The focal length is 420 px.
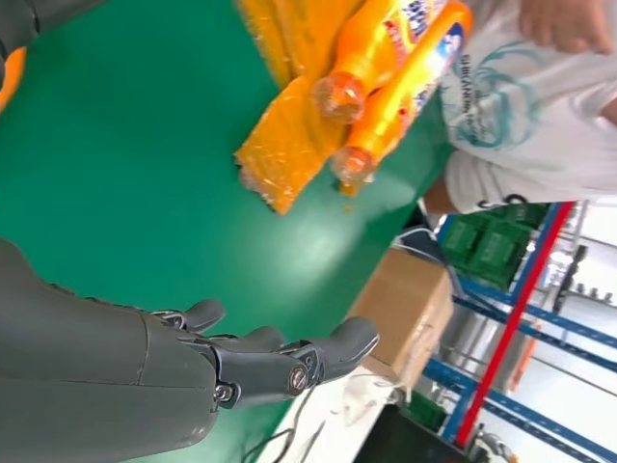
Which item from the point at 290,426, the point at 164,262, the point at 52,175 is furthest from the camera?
the point at 290,426

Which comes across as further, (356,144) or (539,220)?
(539,220)

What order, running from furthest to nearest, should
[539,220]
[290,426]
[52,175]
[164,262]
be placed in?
[539,220]
[290,426]
[164,262]
[52,175]

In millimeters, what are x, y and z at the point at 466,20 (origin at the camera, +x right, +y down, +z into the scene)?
(214, -288, 587)

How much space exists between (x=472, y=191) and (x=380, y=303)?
0.32 m

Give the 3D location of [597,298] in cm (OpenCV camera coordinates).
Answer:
(337.9, 79.0, 513.1)

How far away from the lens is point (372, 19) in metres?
0.45

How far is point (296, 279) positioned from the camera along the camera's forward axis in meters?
0.60

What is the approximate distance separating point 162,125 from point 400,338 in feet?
1.89

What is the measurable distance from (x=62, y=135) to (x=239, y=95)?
0.18 m

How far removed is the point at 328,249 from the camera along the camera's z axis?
646 millimetres

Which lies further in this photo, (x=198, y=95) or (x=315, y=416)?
(x=315, y=416)

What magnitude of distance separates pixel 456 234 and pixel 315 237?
216.4 centimetres

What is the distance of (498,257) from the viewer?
2.45m

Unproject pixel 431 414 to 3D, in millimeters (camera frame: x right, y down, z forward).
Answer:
(654, 980, 2264)

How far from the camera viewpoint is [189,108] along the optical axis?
0.37m

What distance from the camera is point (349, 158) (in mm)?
542

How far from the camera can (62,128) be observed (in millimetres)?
290

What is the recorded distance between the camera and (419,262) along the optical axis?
2.655 feet

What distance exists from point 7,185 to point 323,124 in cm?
35.1

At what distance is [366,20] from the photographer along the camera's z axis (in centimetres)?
45.2

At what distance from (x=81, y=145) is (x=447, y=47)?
48.3cm
